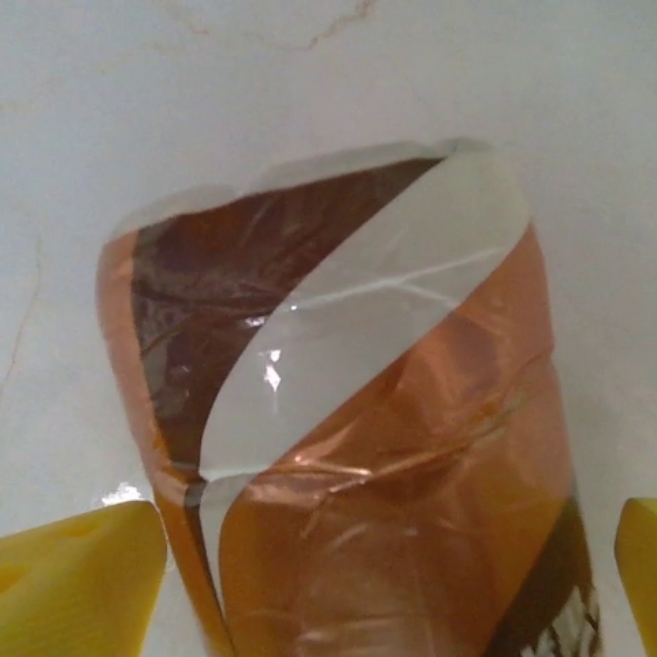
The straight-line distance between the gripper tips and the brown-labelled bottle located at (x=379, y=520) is 4 cm.
